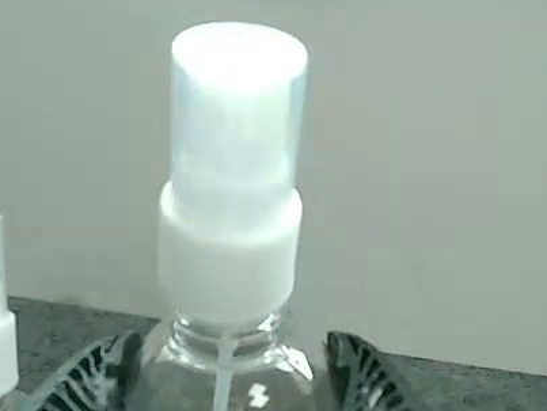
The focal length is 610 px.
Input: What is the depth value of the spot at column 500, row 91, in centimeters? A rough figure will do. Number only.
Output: 28
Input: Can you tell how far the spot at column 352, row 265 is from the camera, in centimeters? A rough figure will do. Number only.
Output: 33
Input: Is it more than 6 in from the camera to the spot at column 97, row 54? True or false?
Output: true
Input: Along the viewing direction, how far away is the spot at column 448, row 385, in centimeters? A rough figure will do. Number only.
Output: 32
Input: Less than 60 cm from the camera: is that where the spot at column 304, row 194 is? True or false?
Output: true
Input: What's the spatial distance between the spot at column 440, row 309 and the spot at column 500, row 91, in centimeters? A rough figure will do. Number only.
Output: 12
